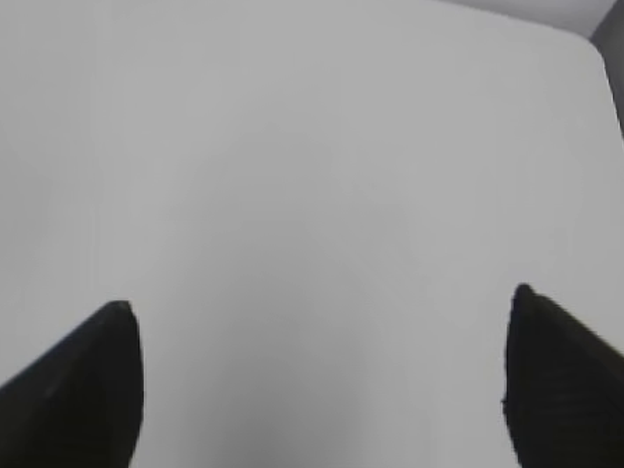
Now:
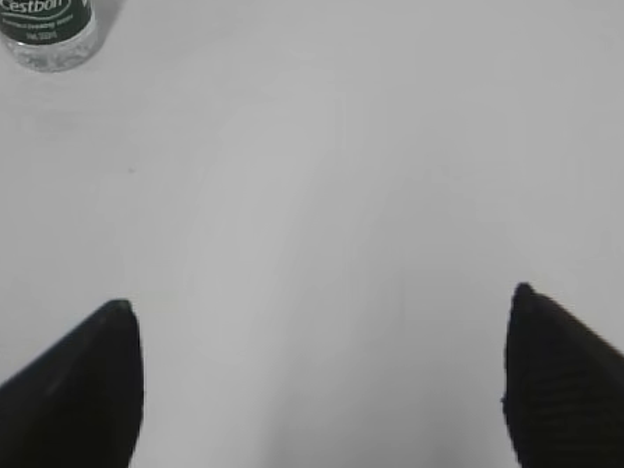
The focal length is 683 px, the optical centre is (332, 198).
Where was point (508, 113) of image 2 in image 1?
[355, 361]
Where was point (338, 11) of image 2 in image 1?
[162, 200]
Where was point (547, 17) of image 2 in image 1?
[411, 220]
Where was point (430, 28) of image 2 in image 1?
[275, 230]
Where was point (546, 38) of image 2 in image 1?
[407, 250]
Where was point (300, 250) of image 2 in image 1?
out of view
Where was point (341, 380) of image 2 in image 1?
out of view
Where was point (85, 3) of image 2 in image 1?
out of view
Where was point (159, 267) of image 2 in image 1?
out of view
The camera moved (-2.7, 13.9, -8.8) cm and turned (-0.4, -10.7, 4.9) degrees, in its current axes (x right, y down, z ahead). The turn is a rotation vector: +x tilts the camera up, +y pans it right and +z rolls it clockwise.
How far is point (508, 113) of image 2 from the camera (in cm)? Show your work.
In image 1: (355, 361)
Lens distortion: small
Corrected for the turn = (355, 361) rotated by (0.4, 10.7, -4.9) degrees = (499, 352)
Disparity in y = 352 - 113 = 239 px
Pixels from centre = 352 - 198 = 154 px
Depth = (focal length × move down - pixels from centre × move ahead) / disparity = (683 × 13.9 - 154 × (-8.8)) / 239 = (9493.7 - (-1355.2)) / 239 = 10848.9 / 239 = 45.4 cm
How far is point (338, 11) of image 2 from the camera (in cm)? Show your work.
In image 1: (162, 200)
Lens distortion: small
Corrected for the turn = (162, 200) rotated by (0.4, 10.7, -4.9) degrees = (293, 204)
Disparity in y = 204 - 11 = 193 px
Pixels from centre = 204 - 198 = 6 px
Depth = (focal length × move down - pixels from centre × move ahead) / disparity = (683 × 13.9 - 6 × (-8.8)) / 193 = (9493.7 - (-52.8)) / 193 = 9546.5 / 193 = 49.5 cm
